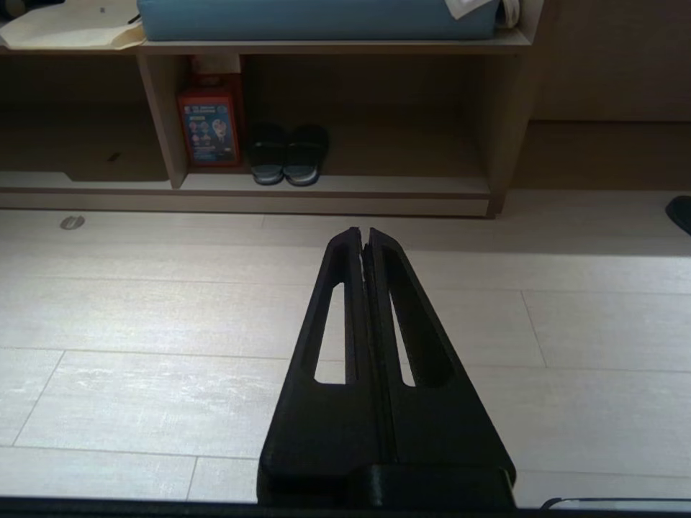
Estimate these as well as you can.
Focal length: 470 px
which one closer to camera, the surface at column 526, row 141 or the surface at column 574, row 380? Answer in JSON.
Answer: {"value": "surface at column 574, row 380"}
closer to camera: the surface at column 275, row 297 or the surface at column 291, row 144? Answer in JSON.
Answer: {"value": "surface at column 275, row 297"}
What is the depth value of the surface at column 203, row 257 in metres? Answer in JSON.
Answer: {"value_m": 1.098}
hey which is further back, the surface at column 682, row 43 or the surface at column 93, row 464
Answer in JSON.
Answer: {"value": "surface at column 682, row 43"}
